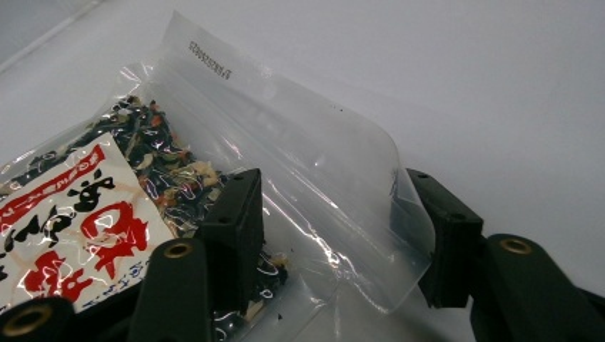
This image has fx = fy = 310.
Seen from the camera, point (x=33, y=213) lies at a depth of 130 millimetres.
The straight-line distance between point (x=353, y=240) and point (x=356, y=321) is 22 millimetres.
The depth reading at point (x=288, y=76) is 172 millimetres.
